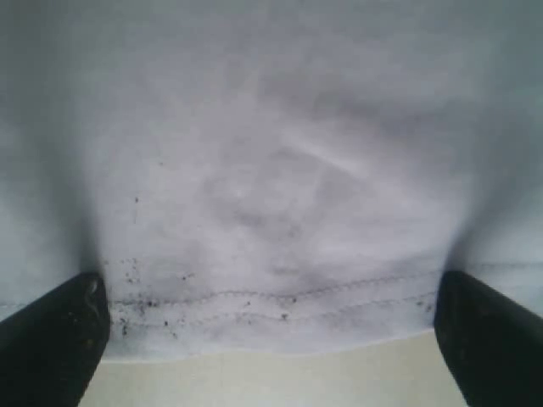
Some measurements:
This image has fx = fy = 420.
distance from point (335, 204) to point (489, 179)? In inches, please.
Answer: 1.6 inches
Range to point (333, 359)? In inches, please.
Answer: 5.2 inches
Looking at this photo, what's the depth of point (489, 179)? In inches, please.
Answer: 4.4 inches
